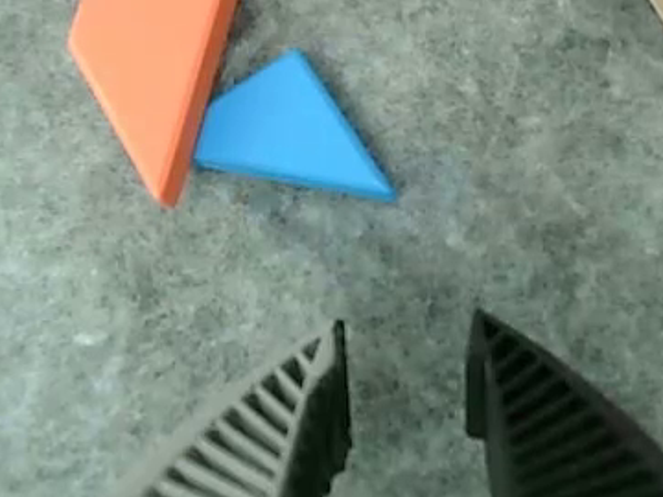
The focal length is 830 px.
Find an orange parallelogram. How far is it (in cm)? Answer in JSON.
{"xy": [148, 39], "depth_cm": 14.6}
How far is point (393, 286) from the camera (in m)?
0.152
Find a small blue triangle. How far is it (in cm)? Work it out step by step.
Position in the image: (279, 129)
Edges: (293, 184), (314, 71)
Span in pixels = √((314 − 293)² + (184 − 71)²) = 115 px
Actual span ≈ 2.1 cm
Depth = focal length × actual span / span in pixels = 830 × 2.1 / 115 = 15.2 cm
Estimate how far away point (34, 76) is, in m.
0.165
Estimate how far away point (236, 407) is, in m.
0.107
